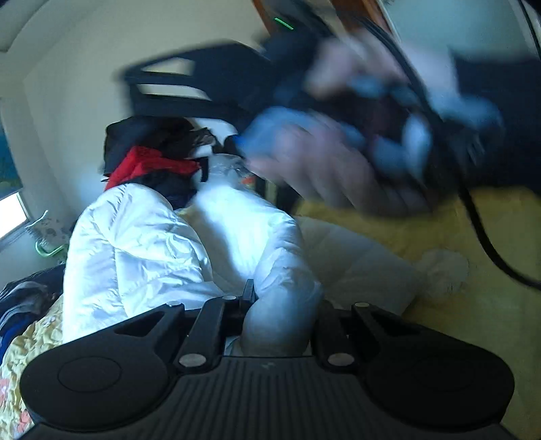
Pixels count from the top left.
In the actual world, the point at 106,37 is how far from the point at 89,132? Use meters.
0.985 m.
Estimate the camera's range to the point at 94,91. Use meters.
1.723 m.
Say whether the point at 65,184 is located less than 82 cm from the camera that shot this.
No.
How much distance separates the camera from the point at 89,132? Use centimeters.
187.8 cm.
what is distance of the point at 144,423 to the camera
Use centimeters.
3.5 cm.
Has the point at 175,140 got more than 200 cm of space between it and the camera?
No.
